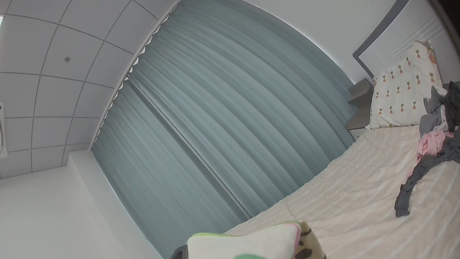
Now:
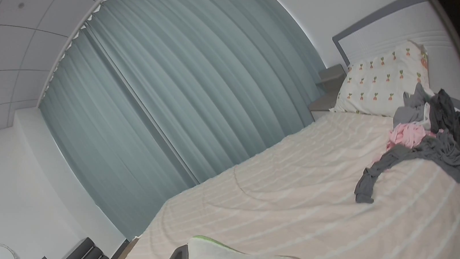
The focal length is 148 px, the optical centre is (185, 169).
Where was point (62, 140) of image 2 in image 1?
[115, 179]
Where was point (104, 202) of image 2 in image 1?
[155, 237]
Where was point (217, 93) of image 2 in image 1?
[260, 130]
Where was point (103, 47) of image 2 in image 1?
[149, 97]
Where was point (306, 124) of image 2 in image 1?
[347, 146]
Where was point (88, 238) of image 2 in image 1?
out of view
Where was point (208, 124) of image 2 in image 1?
[255, 160]
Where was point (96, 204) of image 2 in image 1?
[146, 239]
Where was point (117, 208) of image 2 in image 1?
[168, 244]
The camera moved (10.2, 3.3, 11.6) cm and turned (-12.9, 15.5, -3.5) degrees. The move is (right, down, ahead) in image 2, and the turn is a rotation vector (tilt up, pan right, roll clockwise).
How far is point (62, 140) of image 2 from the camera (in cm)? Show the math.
Match in image 1: (115, 179)
Lens distortion: too large to triangulate
Estimated depth ≈ 190.1 cm
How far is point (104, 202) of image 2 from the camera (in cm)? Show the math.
Match in image 1: (155, 237)
Lens distortion: too large to triangulate
Estimated depth ≈ 207.4 cm
